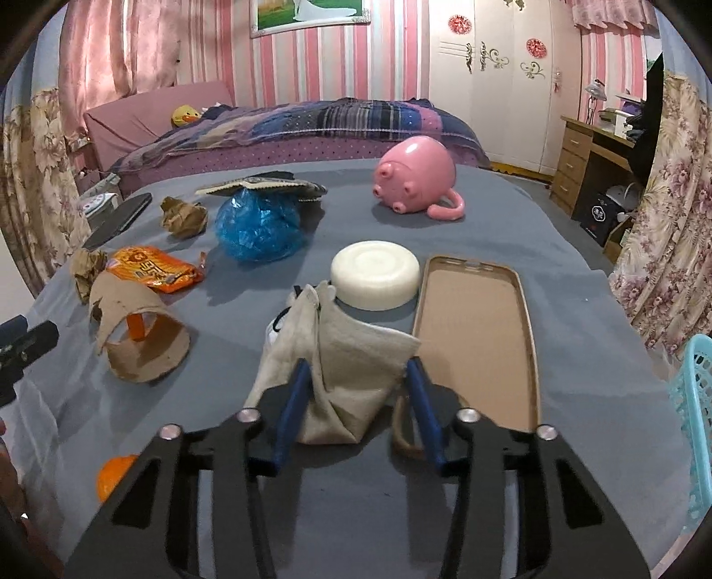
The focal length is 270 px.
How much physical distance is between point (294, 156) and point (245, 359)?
1137 mm

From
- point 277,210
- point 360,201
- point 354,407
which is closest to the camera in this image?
point 354,407

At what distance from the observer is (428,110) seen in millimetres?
1056

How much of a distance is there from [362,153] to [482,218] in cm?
92.3

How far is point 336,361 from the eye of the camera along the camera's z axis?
0.11 meters

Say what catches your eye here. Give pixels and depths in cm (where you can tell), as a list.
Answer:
- teal basket (694, 423)
- white round disc (376, 274): 16.8 cm
- pink pig mug (414, 178): 24.2 cm
- beige cloth pouch (352, 339): 11.5 cm
- tan phone case (476, 339): 14.9 cm
- blue-grey table (356, 512): 8.5 cm

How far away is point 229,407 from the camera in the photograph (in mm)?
120

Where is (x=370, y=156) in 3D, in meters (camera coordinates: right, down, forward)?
(0.057, -0.561, 1.042)

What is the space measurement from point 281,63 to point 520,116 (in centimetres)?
252.3

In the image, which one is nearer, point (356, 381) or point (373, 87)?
point (356, 381)

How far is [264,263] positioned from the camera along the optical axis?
210 mm

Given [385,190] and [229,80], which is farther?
[229,80]

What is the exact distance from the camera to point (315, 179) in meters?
0.32

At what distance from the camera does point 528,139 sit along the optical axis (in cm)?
190.3

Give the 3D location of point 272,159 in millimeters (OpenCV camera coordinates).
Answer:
(-376, -590, 1080)

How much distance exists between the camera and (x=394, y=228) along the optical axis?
246 mm

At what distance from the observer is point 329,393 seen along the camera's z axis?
4.29 inches

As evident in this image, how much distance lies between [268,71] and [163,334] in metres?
3.35
